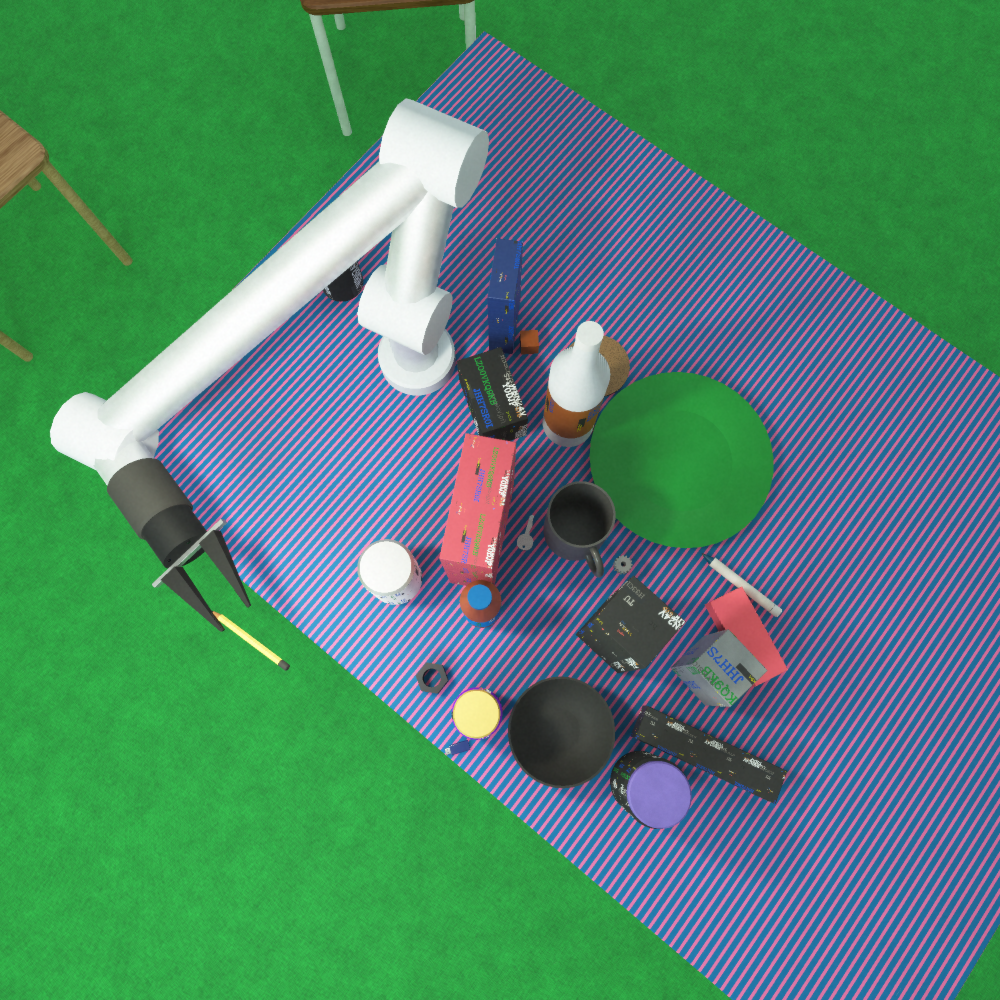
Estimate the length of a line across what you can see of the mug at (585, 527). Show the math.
Physical size ≈ 9.4 cm
Opposite edges: (545, 519), (609, 533)
Size in the image = √((609 − 545)² + (533 − 519)²) = 66 px
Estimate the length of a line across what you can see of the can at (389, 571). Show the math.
Physical size ≈ 7.0 cm
Opposite edges: (370, 591), (409, 552)
Size in the image = √((409 − 370)² + (591 − 552)²) = 55 px
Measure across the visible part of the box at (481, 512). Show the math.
Physical size ≈ 6.8 cm
Opposite edges: (450, 506), (507, 517)
Size in the image = √((507 − 450)² + (517 − 506)²) = 58 px
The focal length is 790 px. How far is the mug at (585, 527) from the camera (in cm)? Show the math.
Distance from the camera = focal length × physical size ÷ size in the image = 790 × 9.4 ÷ 66 = 112.5 cm
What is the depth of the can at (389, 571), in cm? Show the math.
Distance from the camera = focal length × physical size ÷ size in the image = 790 × 7.0 ÷ 55 = 100.5 cm
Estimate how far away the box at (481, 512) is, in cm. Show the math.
Distance from the camera = focal length × physical size ÷ size in the image = 790 × 6.8 ÷ 58 = 92.6 cm
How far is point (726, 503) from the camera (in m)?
1.143
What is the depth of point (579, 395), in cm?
98.2
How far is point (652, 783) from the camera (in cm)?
92.7
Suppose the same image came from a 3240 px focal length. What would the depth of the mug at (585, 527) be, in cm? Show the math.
Distance from the camera = focal length × physical size ÷ size in the image = 3240 × 9.4 ÷ 66 = 461.5 cm
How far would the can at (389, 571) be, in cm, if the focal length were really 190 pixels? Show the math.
Distance from the camera = focal length × physical size ÷ size in the image = 190 × 7.0 ÷ 55 = 24.2 cm
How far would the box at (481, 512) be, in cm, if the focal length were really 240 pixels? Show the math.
Distance from the camera = focal length × physical size ÷ size in the image = 240 × 6.8 ÷ 58 = 28.1 cm
